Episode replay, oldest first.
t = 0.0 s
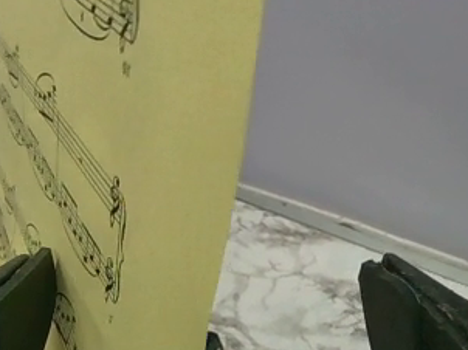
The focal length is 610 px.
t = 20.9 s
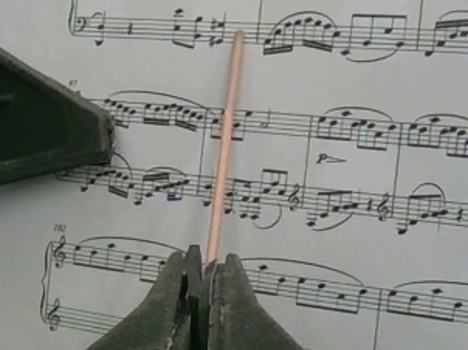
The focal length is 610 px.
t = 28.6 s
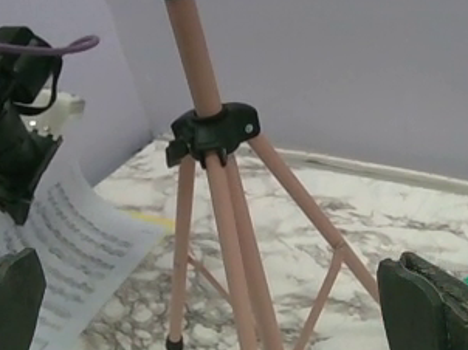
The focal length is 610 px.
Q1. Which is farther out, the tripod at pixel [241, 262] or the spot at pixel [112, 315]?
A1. the spot at pixel [112, 315]

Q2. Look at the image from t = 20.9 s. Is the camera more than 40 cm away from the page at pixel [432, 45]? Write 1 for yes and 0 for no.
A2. 0

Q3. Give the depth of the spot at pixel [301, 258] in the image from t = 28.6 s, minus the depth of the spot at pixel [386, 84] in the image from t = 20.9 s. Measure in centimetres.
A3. 57.8 cm

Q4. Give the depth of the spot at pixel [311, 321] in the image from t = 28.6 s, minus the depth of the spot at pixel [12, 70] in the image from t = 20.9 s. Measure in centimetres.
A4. 36.0 cm

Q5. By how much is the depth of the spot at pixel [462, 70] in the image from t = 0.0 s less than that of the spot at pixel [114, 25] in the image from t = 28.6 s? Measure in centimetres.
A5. 44.4 cm

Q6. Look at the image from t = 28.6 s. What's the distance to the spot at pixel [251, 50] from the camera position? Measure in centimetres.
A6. about 91.9 cm

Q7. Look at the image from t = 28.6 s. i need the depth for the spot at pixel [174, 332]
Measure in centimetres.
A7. about 64.0 cm

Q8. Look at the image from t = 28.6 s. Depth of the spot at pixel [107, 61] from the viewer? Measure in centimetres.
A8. about 106.8 cm

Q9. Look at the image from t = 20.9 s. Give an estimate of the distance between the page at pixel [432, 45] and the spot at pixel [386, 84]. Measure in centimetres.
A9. about 1.6 cm

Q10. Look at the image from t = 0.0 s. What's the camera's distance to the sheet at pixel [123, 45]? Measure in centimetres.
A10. about 10.4 cm

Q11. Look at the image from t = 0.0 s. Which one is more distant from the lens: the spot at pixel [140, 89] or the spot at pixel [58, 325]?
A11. the spot at pixel [58, 325]

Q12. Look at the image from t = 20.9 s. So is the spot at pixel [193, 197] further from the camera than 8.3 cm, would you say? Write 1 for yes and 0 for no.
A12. 1

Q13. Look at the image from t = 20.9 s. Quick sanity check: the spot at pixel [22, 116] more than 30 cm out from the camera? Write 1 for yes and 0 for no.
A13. 0

